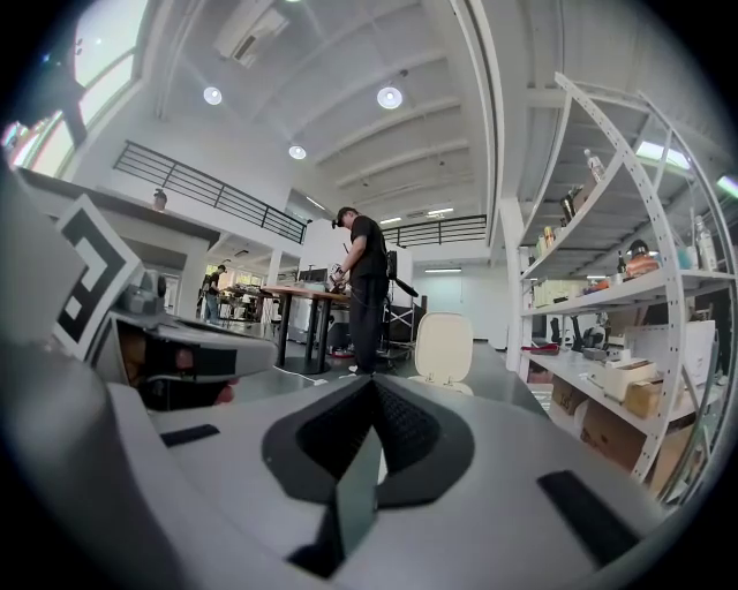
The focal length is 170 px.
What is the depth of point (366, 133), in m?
4.10
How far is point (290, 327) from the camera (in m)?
2.73
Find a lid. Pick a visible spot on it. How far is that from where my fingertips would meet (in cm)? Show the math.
Where the fingertips would meet: at (359, 374), depth ≈ 10.7 cm
Lid: at (445, 349), depth ≈ 53.8 cm
Forward = object depth - fingertip depth = 53.8 - 10.7 = 43.1 cm
Right of the fingertips ≈ 25.9 cm
Down from the fingertips ≈ 13.6 cm
Total distance = √(forward² + right² + down²) = √(43.1² + 25.9² + 13.6²) = 52.1 cm
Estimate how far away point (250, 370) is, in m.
0.11
